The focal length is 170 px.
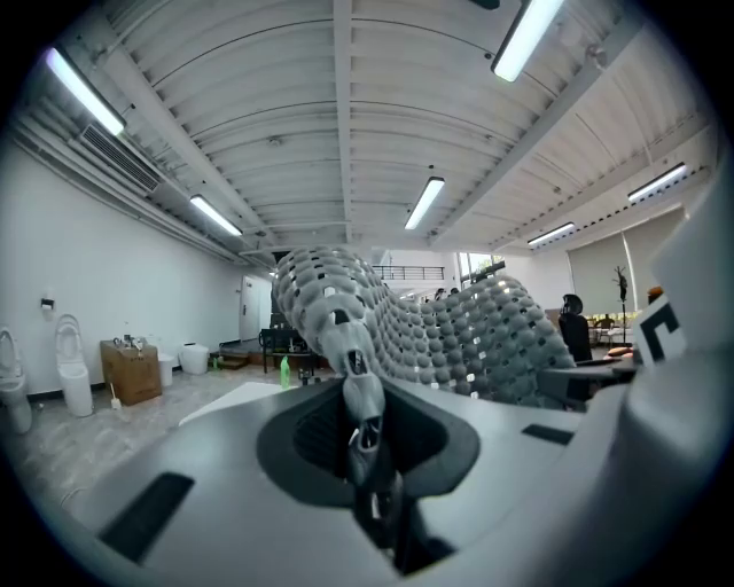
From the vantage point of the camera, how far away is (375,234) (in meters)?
3.58

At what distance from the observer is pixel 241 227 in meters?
2.76

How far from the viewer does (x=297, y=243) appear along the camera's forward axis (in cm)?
351.3

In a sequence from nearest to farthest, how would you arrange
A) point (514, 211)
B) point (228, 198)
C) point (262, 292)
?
point (228, 198) → point (514, 211) → point (262, 292)

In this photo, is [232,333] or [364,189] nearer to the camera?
[364,189]

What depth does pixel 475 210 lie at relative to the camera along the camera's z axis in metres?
2.54

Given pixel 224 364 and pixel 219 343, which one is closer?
pixel 224 364

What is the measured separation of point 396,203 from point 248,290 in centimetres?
471.9

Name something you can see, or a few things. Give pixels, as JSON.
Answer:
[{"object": "bath mat", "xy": [459, 334]}]

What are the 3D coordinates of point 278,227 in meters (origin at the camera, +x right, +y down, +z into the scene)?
(-1.743, -1.317, 3.100)

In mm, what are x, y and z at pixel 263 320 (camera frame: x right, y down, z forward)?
(-3410, 899, 5221)

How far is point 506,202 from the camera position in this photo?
7.192ft

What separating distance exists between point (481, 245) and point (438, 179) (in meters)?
3.13

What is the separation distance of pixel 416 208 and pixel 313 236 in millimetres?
2269

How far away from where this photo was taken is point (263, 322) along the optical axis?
5215 mm

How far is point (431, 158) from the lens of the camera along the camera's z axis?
1.62 meters

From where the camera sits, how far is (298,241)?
3.51 m

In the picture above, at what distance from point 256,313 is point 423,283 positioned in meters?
5.96
